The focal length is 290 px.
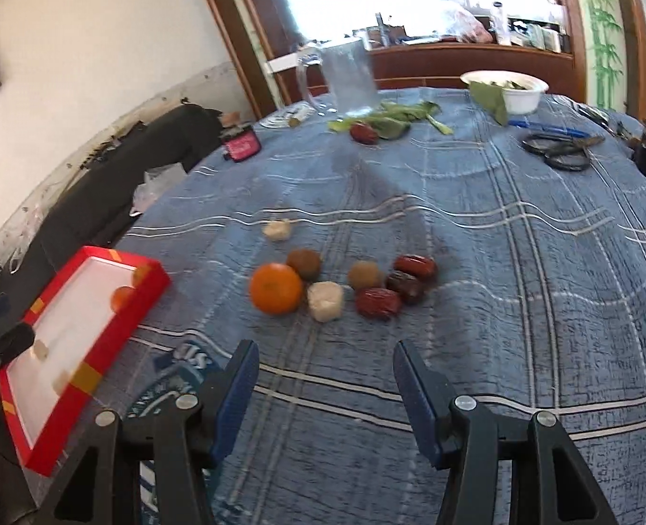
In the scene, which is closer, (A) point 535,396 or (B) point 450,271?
(A) point 535,396

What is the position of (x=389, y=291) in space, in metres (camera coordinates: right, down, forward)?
(0.039, 0.017, 0.168)

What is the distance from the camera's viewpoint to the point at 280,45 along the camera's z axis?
1073mm

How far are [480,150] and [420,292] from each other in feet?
0.722

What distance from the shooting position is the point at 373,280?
0.178m

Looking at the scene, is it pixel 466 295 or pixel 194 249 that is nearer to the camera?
pixel 466 295

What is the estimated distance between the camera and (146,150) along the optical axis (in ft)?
3.344

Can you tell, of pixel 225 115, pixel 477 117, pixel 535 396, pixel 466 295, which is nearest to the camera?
pixel 535 396

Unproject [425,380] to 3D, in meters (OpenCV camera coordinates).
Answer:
(0.032, 0.037, 0.083)

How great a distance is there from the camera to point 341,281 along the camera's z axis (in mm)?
203

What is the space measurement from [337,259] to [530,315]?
0.465 feet

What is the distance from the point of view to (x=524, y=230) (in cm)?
17.3

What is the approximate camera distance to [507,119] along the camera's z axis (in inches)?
12.39

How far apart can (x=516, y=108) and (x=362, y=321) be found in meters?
0.403

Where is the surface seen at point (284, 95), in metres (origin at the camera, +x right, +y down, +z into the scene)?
(-0.180, -0.794, 1.211)

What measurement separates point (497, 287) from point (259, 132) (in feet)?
1.779

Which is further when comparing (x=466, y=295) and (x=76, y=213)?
(x=76, y=213)

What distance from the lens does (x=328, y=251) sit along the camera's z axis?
0.231 meters

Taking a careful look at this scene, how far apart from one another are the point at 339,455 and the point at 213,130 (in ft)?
4.633

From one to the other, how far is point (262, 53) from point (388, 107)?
4.068 feet

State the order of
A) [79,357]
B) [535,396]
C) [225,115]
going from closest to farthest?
[535,396] < [79,357] < [225,115]

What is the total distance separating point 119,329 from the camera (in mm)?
214

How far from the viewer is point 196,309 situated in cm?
22.0
